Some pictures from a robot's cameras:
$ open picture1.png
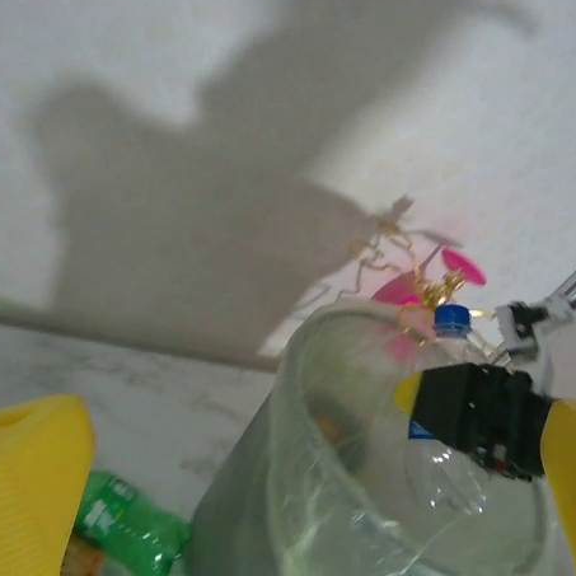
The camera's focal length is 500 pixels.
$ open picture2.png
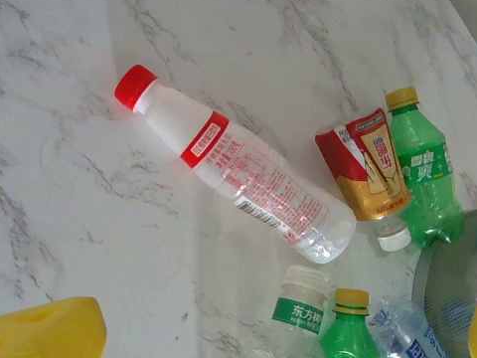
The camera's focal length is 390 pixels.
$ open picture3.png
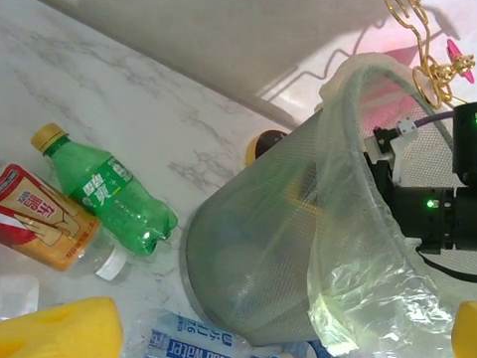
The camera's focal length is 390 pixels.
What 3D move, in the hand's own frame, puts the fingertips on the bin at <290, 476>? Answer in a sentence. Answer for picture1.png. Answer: For the jaws to reach the bin at <290, 476>, they need to travel 0.019 meters left, 0.226 meters down and 0.163 meters forward.
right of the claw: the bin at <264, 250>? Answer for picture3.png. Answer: no
